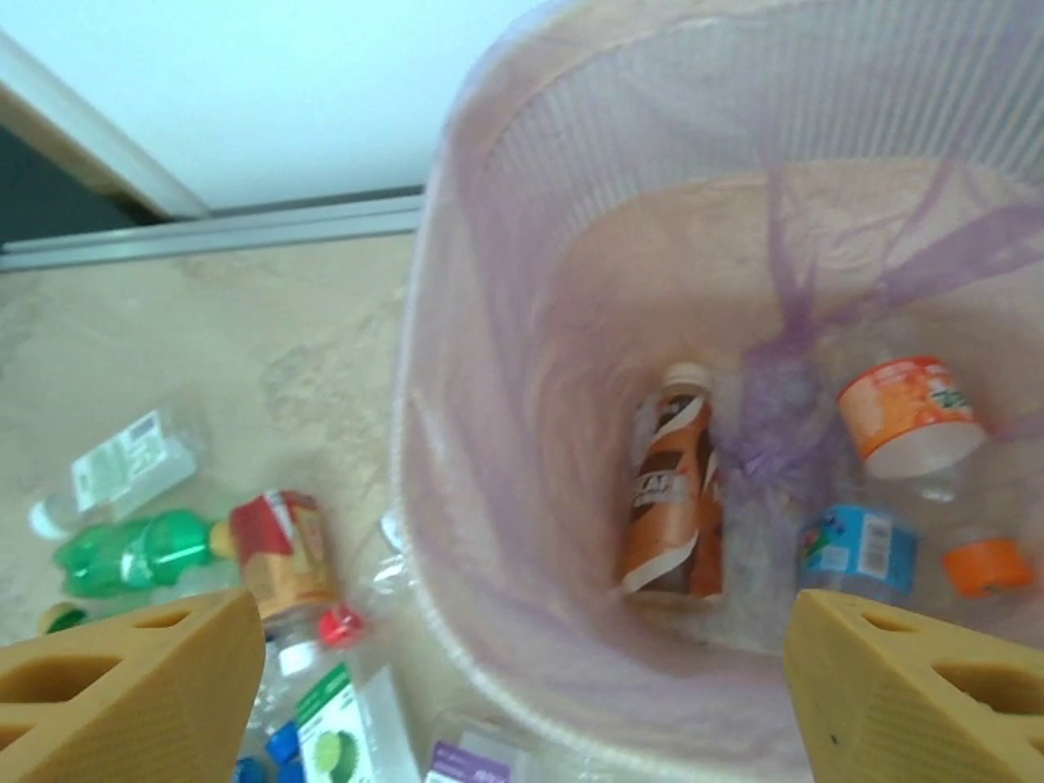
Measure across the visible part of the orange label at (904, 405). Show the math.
Real span ≈ 3.9 cm
Edge pixels: (889, 362), (913, 430)
Apparent span = √((913 - 889)² + (430 - 362)²) = 72 px
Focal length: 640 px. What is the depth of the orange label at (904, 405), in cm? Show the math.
Depth = focal length × real span / apparent span = 640 × 3.9 / 72 = 34.7 cm
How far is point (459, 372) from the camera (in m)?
0.224
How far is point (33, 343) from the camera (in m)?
0.711
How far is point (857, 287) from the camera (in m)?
0.363
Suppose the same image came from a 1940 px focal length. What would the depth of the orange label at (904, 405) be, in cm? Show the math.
Depth = focal length × real span / apparent span = 1940 × 3.9 / 72 = 105.1 cm
